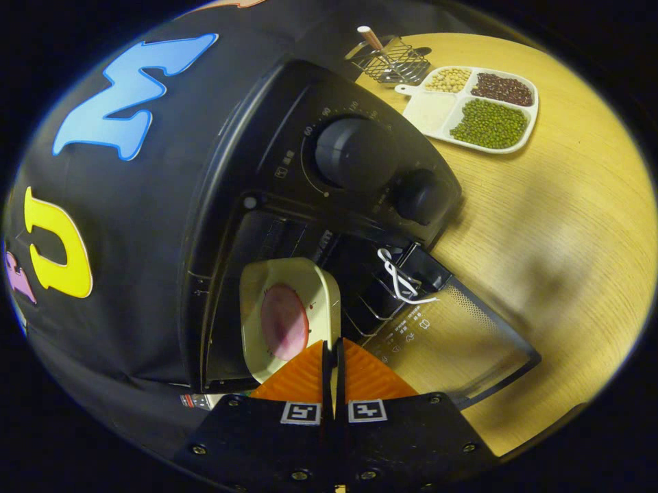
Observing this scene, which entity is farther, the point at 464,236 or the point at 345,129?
the point at 464,236

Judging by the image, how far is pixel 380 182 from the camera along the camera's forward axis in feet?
0.300

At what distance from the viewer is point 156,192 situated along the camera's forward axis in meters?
0.340

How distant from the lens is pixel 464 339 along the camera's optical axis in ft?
0.440

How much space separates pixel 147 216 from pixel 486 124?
61.0 centimetres

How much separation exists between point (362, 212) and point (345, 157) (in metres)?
0.046

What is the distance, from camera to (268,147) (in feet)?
0.241

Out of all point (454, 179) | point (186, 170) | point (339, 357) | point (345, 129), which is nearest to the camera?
point (345, 129)

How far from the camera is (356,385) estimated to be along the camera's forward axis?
82mm

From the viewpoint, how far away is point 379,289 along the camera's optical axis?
0.558 feet

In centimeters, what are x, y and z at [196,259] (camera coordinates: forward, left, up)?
(9.1, 6.4, -0.7)

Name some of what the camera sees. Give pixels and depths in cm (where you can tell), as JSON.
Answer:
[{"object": "wooden table", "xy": [574, 226]}, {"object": "cream plate", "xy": [300, 281]}, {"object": "wire basket", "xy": [389, 58]}, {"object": "black electric oven", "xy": [273, 157], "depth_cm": 7.7}]

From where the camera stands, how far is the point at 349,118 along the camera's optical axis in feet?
0.256

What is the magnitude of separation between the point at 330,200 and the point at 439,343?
15.8 cm

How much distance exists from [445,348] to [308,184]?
0.574ft

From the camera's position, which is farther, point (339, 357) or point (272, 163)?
point (339, 357)

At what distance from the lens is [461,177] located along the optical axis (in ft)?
0.571

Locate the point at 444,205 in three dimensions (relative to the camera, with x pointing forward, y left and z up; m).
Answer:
(0.122, -0.073, 0.030)
